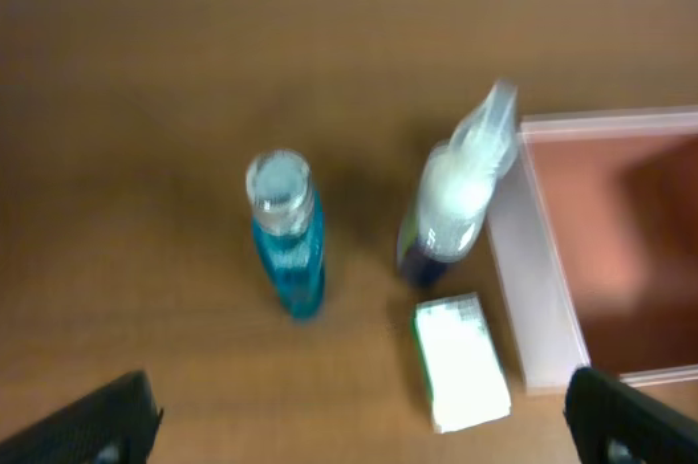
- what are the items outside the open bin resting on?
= a brown wooden surface
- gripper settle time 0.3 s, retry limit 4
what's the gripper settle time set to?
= 0.3 s
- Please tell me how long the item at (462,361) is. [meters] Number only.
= 0.095
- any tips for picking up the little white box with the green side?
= Close the jaws gently across its narrow sides so it doesn't get crushed.
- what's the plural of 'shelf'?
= The plural of 'shelf' is 'shelves'.
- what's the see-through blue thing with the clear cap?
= It looks like a small bottle of blue liquid.
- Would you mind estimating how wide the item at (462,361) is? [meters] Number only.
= 0.059
